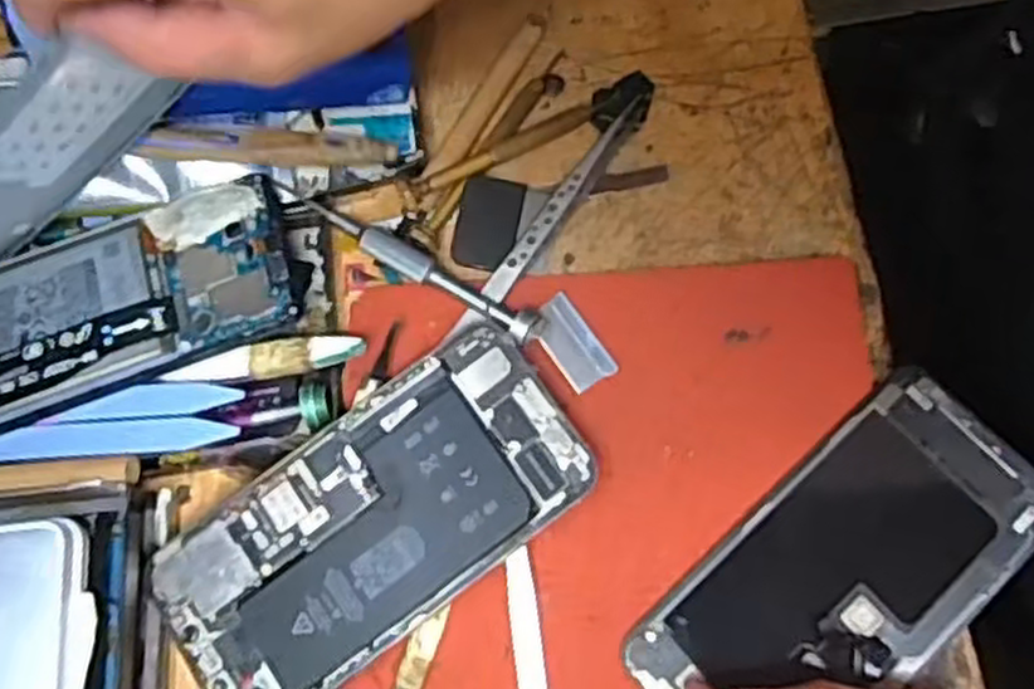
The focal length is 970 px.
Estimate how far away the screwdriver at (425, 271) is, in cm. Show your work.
Edges: (310, 202), (539, 338)
Real span across the view ≈ 10.8 cm
Span in pixels = √((539 − 310)² + (338 − 202)²) = 266 px
Depth = focal length × real span / span in pixels = 970 × 10.8 / 266 = 39.4 cm
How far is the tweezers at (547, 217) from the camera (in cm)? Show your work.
Edges: (648, 80), (487, 320)
Real span across the view ≈ 12.1 cm
Span in pixels = √((648 − 487)² + (320 − 80)²) = 289 px
Depth = focal length × real span / span in pixels = 970 × 12.1 / 289 = 40.6 cm
